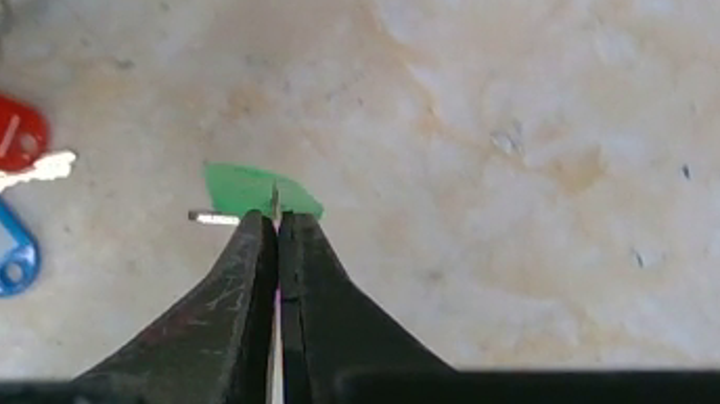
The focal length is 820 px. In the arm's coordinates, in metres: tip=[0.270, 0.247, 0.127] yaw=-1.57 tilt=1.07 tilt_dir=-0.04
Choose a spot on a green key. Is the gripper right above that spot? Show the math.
Green key: at (258, 187)
Spot straight below the gripper: (259, 252)
Error right in the image ≈ 0.000 m
Error up in the image ≈ 0.021 m
Image right, in the arm's axes = (cos(yaw), sin(yaw)) = (cos(-1.57), sin(-1.57)) = (0.001, -1.000)
Image up, in the arm's axes = (-sin(yaw), cos(yaw)) = (1.000, 0.001)
Move = error right × image right + error up × image up = 0.000 × (0.001, -1.000) + 0.021 × (1.000, 0.001) = (0.021, 0.000) m
New position = tip + move = (0.270, 0.247) + (0.021, 0.000) = (0.291, 0.247) m
Distance to move = √(0.021² + 0.000²) = 0.021 m
Lined up (within 0.02 m)? 0.021 ≥ 0.02, so no
